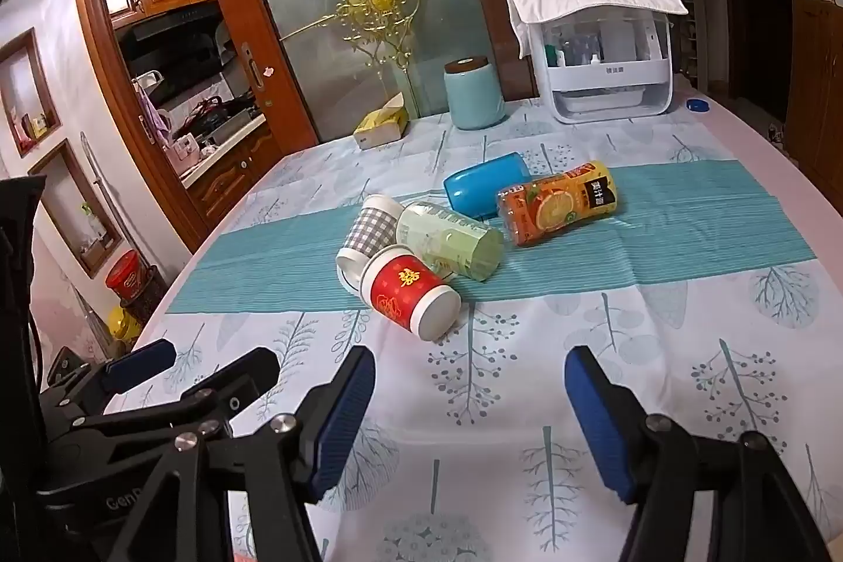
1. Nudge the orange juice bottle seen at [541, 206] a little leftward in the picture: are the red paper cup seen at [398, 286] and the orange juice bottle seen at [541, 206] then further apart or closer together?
closer together
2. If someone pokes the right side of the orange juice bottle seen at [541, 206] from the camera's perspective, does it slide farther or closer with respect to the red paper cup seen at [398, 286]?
closer
